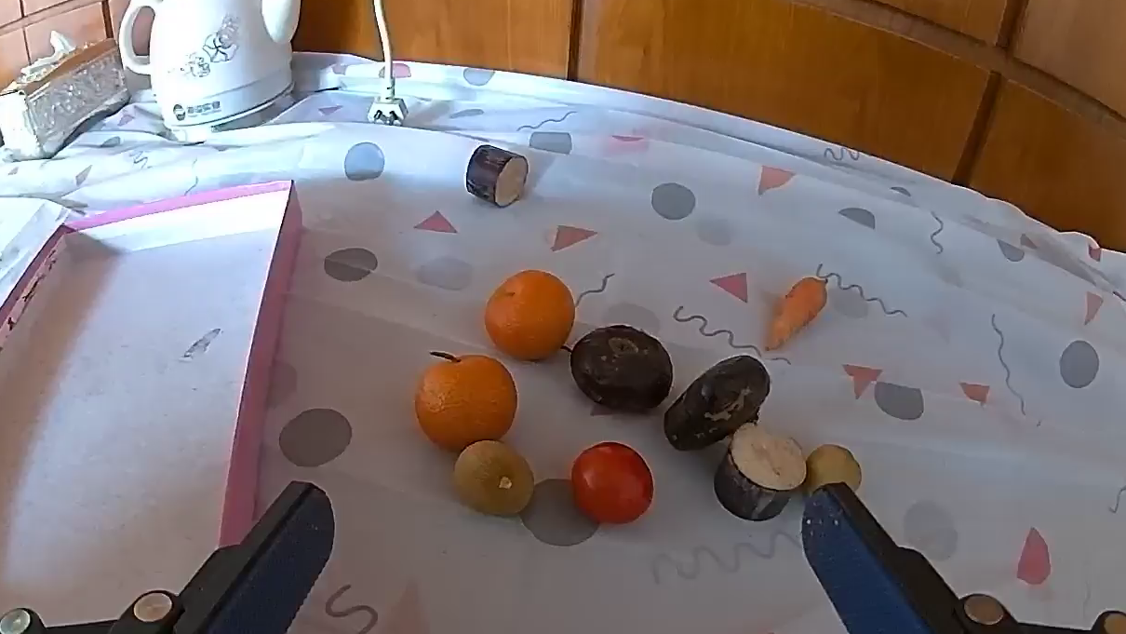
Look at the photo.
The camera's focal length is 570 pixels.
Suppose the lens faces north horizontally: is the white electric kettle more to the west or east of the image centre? west
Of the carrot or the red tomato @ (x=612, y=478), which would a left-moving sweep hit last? the red tomato
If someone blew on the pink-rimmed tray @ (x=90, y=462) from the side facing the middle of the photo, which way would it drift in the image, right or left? left
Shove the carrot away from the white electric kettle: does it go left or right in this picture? right
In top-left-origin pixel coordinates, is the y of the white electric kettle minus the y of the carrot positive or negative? negative
